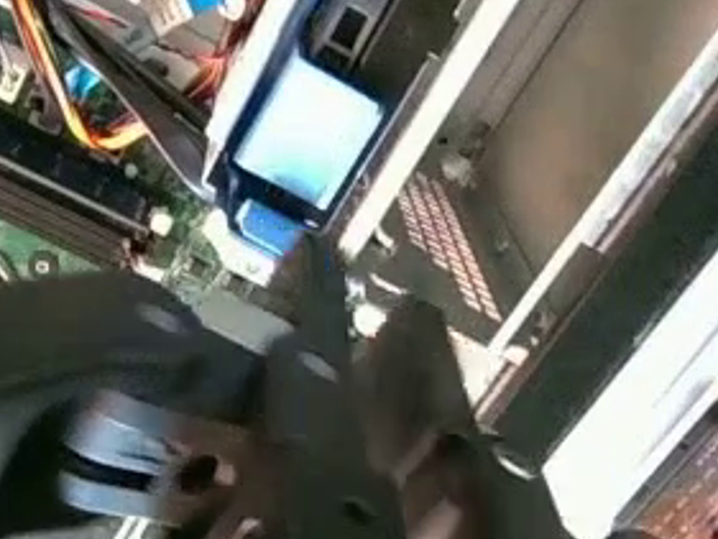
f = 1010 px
Input: How far back from the lens is the spot at column 52, row 139? I need it in millimeters.
Output: approximately 352 millimetres
Input: Tell me which of the spot at column 481, row 154 and the spot at column 668, row 266 is more distant from the lens.
Output: the spot at column 481, row 154
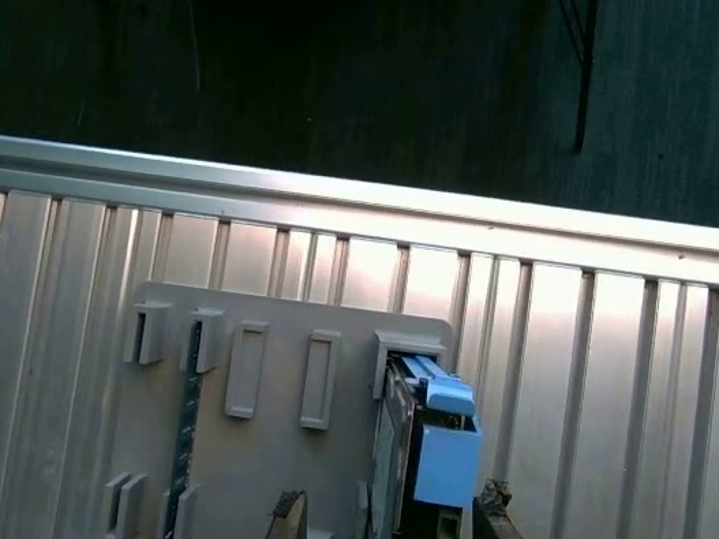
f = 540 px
Input: How far back from the lens is the spot at column 624, row 532? I need it in millimeters.
Output: approximately 343 millimetres
Input: Tell me which of the spot at column 420, row 536 and the spot at column 715, row 276 is more distant from the lens.
Output: the spot at column 715, row 276
